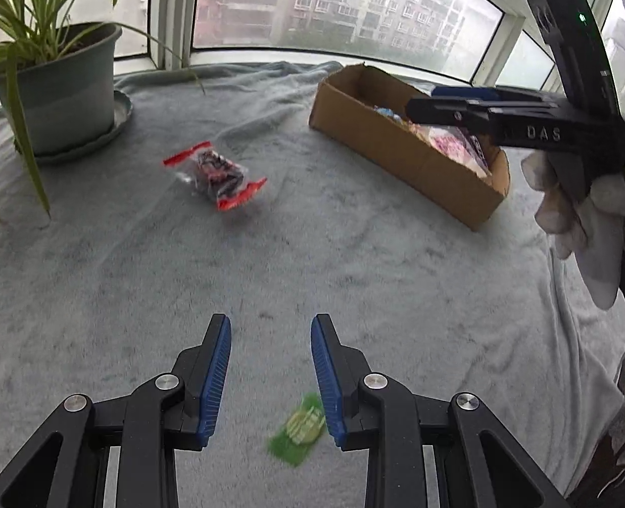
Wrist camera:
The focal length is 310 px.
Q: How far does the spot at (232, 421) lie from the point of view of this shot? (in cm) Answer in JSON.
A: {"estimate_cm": 16.1}
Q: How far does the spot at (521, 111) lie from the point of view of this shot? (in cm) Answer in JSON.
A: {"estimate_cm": 11.8}
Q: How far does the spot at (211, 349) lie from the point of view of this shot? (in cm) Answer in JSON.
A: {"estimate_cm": 9.0}
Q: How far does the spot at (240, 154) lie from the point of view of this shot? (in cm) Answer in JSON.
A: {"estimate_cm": 29.7}
